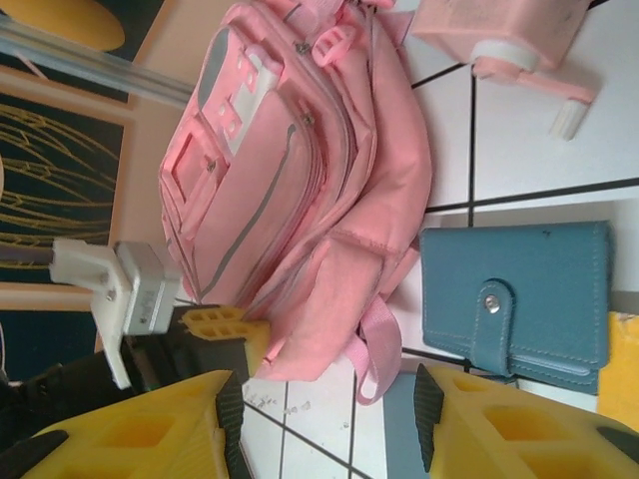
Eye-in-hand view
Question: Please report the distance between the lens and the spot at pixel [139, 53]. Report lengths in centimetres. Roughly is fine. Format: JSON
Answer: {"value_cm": 69}

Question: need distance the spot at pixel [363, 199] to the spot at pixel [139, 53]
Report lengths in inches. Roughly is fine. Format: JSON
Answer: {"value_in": 25}

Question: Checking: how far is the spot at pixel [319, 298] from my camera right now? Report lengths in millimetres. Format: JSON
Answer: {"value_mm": 261}

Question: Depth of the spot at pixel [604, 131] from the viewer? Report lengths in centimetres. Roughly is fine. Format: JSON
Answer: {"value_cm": 20}

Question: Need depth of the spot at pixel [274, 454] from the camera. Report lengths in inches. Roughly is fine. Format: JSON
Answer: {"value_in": 16}

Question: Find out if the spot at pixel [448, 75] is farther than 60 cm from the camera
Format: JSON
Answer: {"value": false}

